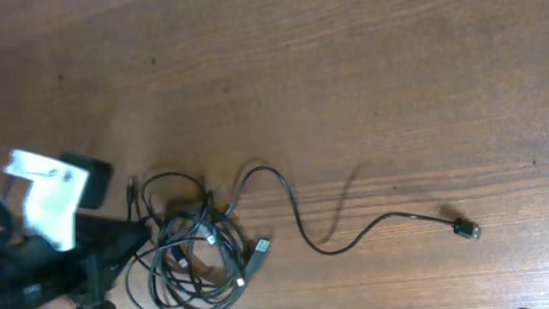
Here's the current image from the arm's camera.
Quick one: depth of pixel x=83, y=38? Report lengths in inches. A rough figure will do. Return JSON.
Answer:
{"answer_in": 20}
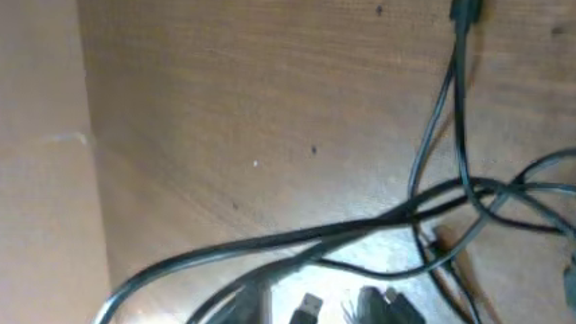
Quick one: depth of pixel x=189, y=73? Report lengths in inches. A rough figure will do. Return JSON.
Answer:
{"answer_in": 18}
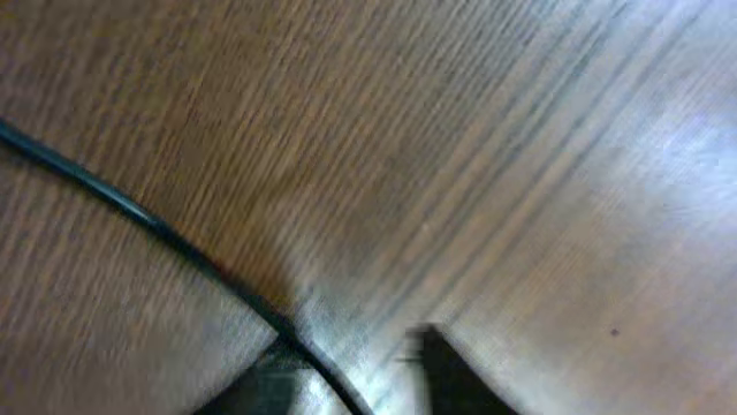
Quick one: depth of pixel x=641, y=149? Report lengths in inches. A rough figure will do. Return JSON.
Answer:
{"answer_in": 4}
